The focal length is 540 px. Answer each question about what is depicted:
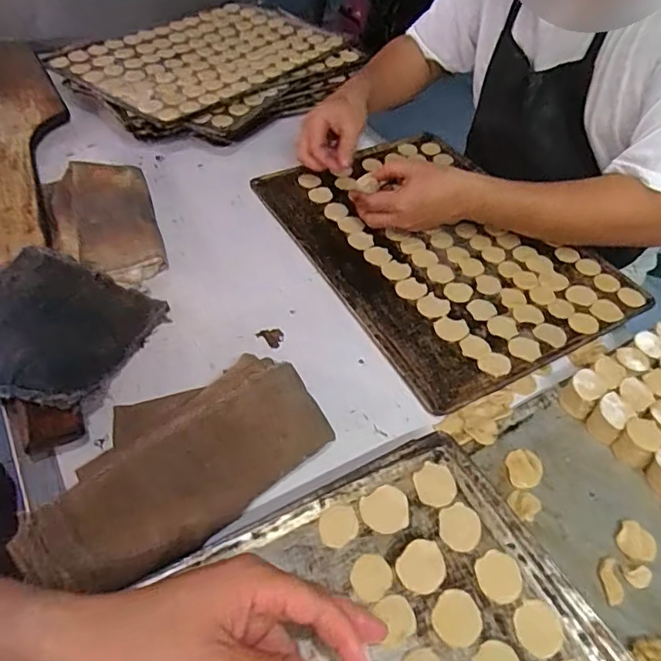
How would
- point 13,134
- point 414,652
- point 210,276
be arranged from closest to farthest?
point 414,652
point 210,276
point 13,134

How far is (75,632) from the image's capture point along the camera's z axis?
28.3 cm

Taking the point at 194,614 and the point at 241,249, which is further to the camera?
the point at 241,249

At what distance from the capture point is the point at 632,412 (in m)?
0.497

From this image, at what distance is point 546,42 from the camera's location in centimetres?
67.5

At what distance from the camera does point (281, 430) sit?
469 mm

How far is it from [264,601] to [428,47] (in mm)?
836

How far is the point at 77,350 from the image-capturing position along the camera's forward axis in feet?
1.715

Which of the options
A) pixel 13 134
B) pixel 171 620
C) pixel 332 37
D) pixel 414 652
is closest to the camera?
pixel 171 620

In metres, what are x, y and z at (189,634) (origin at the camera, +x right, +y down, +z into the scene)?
(-0.070, 0.150, 0.281)

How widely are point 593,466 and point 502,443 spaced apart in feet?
0.274

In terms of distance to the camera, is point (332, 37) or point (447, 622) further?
point (332, 37)

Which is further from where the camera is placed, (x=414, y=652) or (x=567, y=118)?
(x=567, y=118)

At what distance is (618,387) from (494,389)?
4.54 inches

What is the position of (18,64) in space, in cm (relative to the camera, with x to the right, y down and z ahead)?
(-53.0, -45.3, 90.9)

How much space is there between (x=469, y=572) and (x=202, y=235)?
1.648 feet

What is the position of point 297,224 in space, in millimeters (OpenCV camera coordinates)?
(-44, -144, 723)

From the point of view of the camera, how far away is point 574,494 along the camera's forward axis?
18.74 inches

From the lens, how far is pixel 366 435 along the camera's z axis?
50.8cm

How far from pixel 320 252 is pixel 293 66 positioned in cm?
43.3

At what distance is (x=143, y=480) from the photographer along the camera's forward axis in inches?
17.24

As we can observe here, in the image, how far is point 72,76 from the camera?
0.857 m

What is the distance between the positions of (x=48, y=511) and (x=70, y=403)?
0.088 meters
